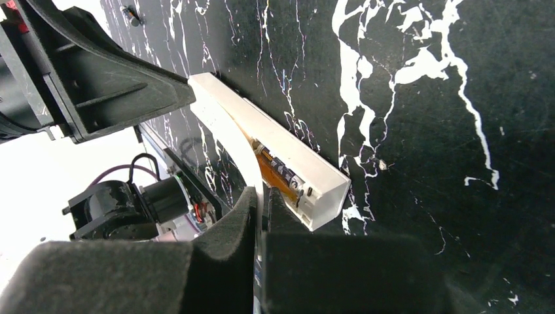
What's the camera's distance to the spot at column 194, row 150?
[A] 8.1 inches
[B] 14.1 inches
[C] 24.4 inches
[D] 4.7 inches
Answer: B
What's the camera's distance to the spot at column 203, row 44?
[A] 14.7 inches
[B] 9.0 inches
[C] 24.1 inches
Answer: B
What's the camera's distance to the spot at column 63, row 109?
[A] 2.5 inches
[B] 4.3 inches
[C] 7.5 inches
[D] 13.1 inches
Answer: C
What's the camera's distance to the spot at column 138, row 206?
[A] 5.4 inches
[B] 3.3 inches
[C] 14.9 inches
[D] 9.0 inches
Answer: C
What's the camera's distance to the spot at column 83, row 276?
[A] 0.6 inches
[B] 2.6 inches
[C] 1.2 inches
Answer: C
